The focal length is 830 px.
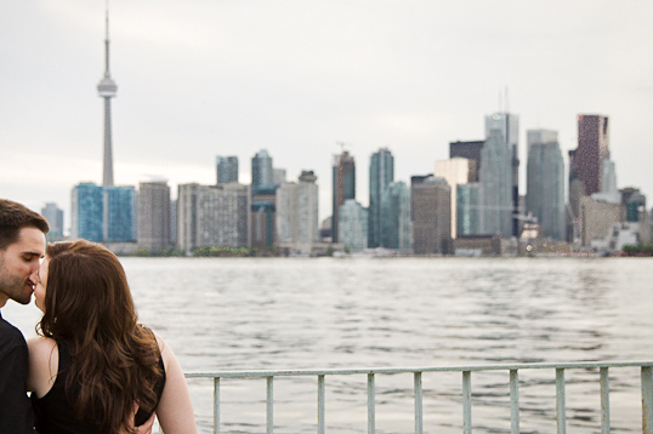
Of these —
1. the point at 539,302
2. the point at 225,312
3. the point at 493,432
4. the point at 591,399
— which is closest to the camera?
the point at 493,432

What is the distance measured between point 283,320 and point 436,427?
97.5 ft

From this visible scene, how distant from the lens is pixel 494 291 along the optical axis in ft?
253

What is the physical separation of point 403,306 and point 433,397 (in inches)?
1524

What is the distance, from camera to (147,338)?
2766mm

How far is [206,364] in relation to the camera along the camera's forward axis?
25947mm

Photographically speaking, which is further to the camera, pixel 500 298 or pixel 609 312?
pixel 500 298

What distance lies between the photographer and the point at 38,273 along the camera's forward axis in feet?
9.17

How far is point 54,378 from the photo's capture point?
261 cm

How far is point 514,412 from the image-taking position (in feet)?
13.1

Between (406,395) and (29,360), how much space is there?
671 inches

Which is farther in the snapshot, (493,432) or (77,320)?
(493,432)

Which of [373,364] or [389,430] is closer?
[389,430]

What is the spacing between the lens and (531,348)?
104 ft

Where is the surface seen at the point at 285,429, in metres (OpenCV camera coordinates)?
(-0.76, 3.97, 15.38)

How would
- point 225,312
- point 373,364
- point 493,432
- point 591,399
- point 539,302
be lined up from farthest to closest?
point 539,302 → point 225,312 → point 373,364 → point 591,399 → point 493,432

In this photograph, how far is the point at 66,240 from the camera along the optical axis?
263 cm

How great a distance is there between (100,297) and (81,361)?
21 cm

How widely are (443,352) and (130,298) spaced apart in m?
28.4

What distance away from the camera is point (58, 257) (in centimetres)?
263

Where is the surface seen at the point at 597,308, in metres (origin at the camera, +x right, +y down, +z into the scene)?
(17.94, 6.10, 55.96)

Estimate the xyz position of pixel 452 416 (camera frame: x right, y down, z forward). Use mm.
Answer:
(2525, 4025, 16788)

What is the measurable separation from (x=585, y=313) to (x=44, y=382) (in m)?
51.9
